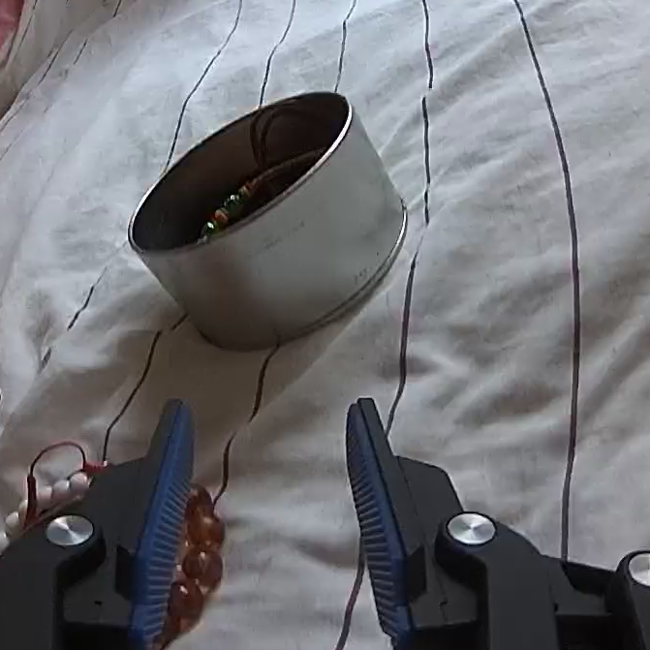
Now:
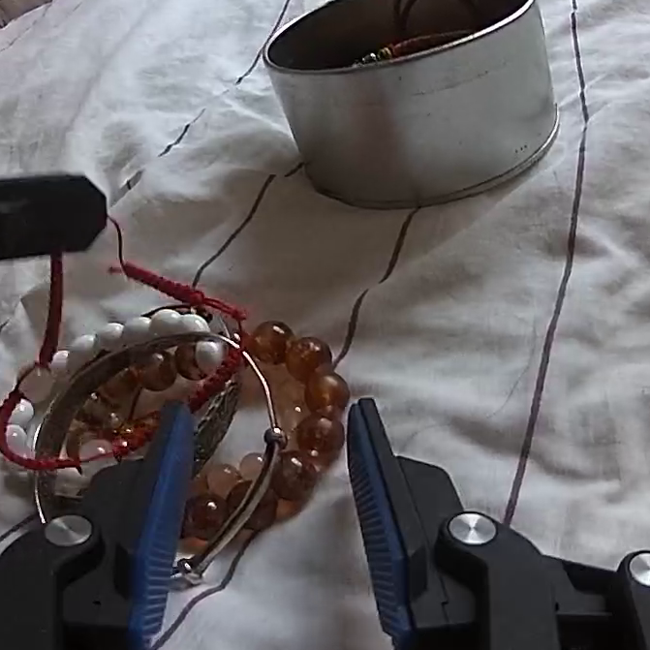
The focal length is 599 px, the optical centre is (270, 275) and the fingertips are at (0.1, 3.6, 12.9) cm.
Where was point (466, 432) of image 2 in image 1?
[311, 552]
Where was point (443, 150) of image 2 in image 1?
[292, 290]
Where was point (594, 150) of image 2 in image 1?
[423, 264]
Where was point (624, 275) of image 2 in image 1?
[453, 386]
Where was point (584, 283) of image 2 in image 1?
[412, 403]
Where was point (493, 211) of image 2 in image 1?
[335, 343]
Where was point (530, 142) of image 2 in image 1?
[371, 262]
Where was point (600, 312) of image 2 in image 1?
[427, 429]
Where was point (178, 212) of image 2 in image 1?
[84, 382]
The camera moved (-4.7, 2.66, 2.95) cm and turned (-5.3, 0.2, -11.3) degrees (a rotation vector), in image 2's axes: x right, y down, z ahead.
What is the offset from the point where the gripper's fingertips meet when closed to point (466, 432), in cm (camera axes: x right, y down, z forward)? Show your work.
Same point in image 1: (311, 552)
Lens distortion: noticeable, but triangulation still works here
With the camera's turn undone = (311, 552) rotated by (5.3, -0.2, 11.3) degrees = (260, 490)
Parallax in x = 260 - 466 = -206 px
Pixels from centre = 260 - 270 = -10 px
Depth = (focal length * move right - pixels from centre * move ahead) / parallax = (599 * (-4.7) - (-10) * 2.95) / (-206) = (-2815.3 - (-29.5)) / (-206) = -2785.8 / (-206) = 13.5 cm
Right of the camera ~ 4.7 cm
Down from the camera ~ 3.8 cm
Offset = (right, down, depth) - fingertips = (4.7, 3.8, 13.5) - (0.1, 3.6, 12.9) = (4.6, 0.2, 0.6) cm
Between the fingers? maybe
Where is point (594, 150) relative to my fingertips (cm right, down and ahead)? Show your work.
Same point in image 1: (423, 264)
Lens distortion: too large to triangulate
Depth by eye ~ 16.3 cm
Right of the camera ~ 10.0 cm
Down from the camera ~ -3.9 cm
Offset = (right, down, depth) - fingertips = (10.0, -3.9, 16.3) - (0.1, 3.6, 12.9) = (9.9, -7.5, 3.4) cm
Between the fingers? no
